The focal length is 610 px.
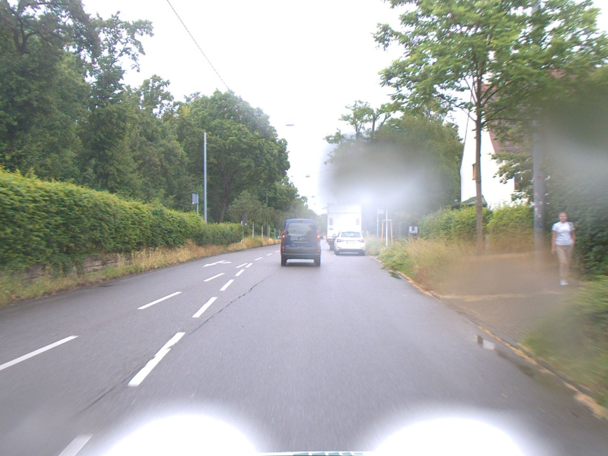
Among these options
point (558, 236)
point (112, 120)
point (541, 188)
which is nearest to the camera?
point (558, 236)

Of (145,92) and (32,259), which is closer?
(32,259)

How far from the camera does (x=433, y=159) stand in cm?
5800

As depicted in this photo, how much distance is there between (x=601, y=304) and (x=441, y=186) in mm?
54204

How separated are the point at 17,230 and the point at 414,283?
10175 mm

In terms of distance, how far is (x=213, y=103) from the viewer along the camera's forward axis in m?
78.6

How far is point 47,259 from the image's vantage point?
51.2 ft

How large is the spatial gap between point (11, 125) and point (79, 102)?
15.8 m

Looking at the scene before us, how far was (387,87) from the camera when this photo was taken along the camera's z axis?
1412 centimetres

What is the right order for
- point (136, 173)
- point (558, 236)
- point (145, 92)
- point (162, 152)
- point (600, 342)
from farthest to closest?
point (145, 92)
point (162, 152)
point (136, 173)
point (558, 236)
point (600, 342)

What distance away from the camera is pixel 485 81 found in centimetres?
1429

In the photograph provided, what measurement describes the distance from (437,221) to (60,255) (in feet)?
81.4

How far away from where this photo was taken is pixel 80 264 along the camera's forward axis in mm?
17608

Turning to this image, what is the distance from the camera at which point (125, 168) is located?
1537 inches

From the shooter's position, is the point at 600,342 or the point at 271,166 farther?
the point at 271,166

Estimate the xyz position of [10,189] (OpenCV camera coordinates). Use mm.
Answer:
(-6230, -792, 13099)

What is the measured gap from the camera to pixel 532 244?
19.9m

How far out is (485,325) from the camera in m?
9.64

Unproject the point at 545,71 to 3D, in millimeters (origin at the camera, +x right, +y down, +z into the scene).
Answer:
(4902, -3027, 12397)

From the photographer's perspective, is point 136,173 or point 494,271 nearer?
point 494,271

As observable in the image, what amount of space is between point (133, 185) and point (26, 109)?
690 inches

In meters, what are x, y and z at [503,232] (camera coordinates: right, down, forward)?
(7.59, 0.17, 23.26)

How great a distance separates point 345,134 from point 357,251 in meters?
36.7
